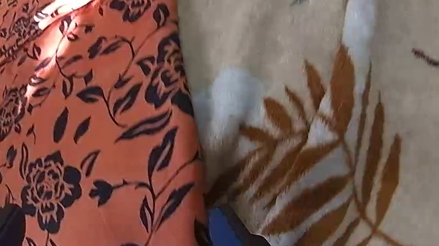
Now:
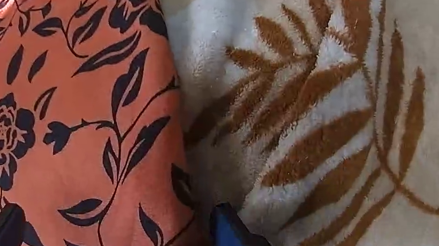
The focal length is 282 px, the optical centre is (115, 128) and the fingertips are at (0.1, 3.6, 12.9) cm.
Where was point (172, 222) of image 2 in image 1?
out of view
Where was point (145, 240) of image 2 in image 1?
out of view
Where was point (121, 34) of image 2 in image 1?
[155, 109]
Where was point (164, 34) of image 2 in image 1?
[191, 113]
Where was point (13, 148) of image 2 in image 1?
[61, 199]
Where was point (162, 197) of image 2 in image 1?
[187, 244]
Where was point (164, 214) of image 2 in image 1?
out of view
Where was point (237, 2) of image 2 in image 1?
[249, 85]
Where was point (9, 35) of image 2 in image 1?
[53, 96]
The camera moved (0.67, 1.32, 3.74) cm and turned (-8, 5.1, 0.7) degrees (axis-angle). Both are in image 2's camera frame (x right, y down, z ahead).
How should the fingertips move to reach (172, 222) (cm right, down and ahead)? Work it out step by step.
In image 1: out of view, so can't triangulate
Depth ≈ 11.6 cm
Right of the camera ≈ 2.5 cm
Down from the camera ≈ 4.1 cm
From the fingertips = (right, down, depth) - fingertips = (2.5, 4.1, 11.6) - (0.1, 3.6, 12.9) = (2.4, 0.5, -1.3) cm
Is that point where the fingertips would close? maybe
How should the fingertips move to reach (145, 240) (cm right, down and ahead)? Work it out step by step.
In image 1: out of view, so can't triangulate
Depth ≈ 12.3 cm
Right of the camera ≈ 1.4 cm
Down from the camera ≈ 5.2 cm
From the fingertips = (right, down, depth) - fingertips = (1.4, 5.2, 12.3) - (0.1, 3.6, 12.9) = (1.3, 1.6, -0.6) cm
Is that point where the fingertips would close? maybe
